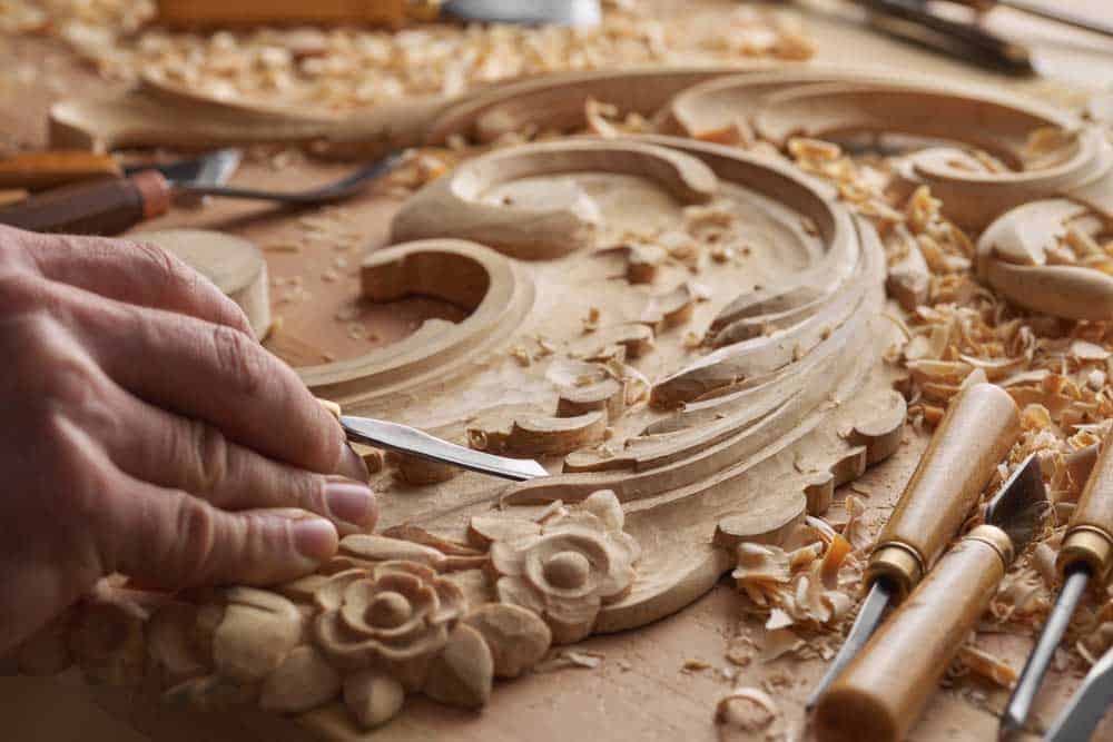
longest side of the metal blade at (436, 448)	73 mm.
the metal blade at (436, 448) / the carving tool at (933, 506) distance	166 mm.
